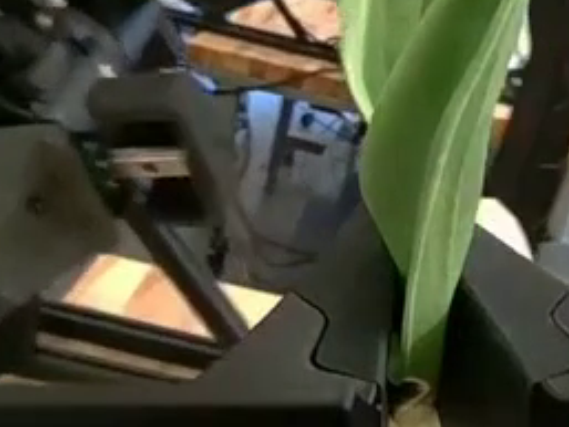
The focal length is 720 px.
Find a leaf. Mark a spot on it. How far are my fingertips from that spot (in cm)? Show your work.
Where the fingertips would meet: at (420, 237), depth ~ 10.9 cm
Leaf: at (430, 131), depth ~ 8.1 cm
Ahead = object depth - fingertip depth = 8.1 - 10.9 = -2.8 cm
Right of the fingertips ~ -0.1 cm
Down from the fingertips ~ -1.7 cm
Distance = sqrt(ahead**2 + right**2 + down**2) = sqrt((-2.8)**2 + (-0.1)**2 + (-1.7)**2) = 3.3 cm
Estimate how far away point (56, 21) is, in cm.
27.2
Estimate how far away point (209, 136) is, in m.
0.24
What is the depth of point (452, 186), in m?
0.08
